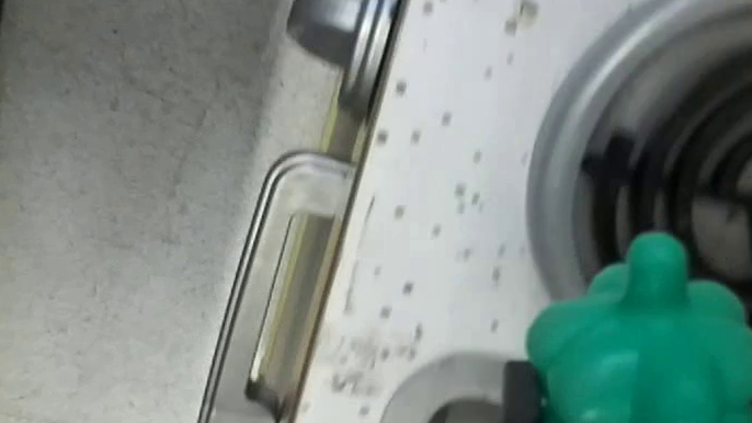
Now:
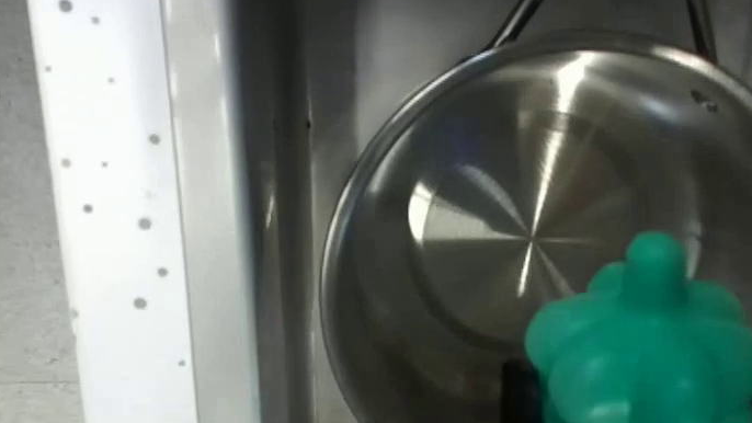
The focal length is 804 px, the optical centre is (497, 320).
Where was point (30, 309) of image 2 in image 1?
[14, 347]
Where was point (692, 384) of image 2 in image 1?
moved
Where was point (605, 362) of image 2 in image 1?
moved
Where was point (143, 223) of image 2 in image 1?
out of view
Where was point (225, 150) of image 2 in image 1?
out of view
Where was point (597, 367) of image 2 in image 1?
moved
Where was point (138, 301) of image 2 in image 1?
out of view
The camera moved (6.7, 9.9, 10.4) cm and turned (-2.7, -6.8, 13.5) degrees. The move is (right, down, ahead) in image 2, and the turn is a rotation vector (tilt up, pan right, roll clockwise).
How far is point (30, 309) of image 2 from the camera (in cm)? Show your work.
In image 1: (14, 347)
Lens distortion: small
Corrected for the turn = (14, 347) rotated by (2.7, 6.8, -13.5) degrees = (150, 403)
Parallax in x = 150 - 30 = 120 px
Pixels from centre = 150 - 497 = -347 px
Depth = (focal length * move right - pixels from centre * move ahead) / parallax = (804 * 6.7 - (-347) * 10.4) / 120 = (5386.8 - (-3608.8)) / 120 = 8995.6 / 120 = 75.0 cm
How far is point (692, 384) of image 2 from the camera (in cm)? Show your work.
In image 1: it moved, so can't triangulate
Depth ≈ 13.8 cm
